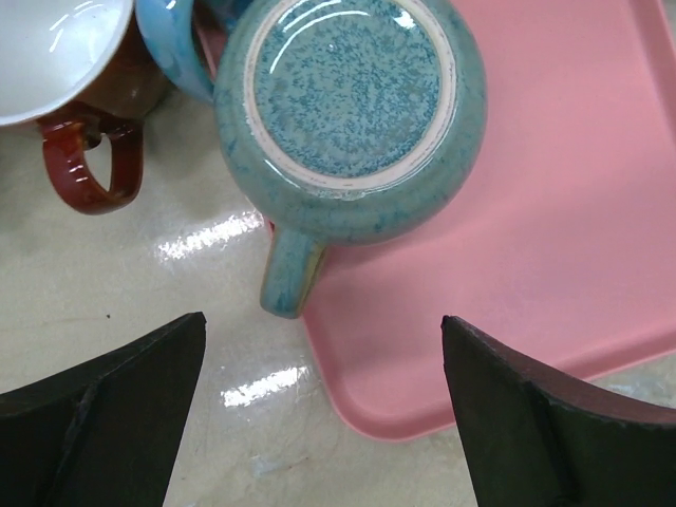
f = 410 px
Of the two candidates, the handle at 297,256 and the rounded teal glazed mug at 351,100, the one nearest the TCP is the handle.
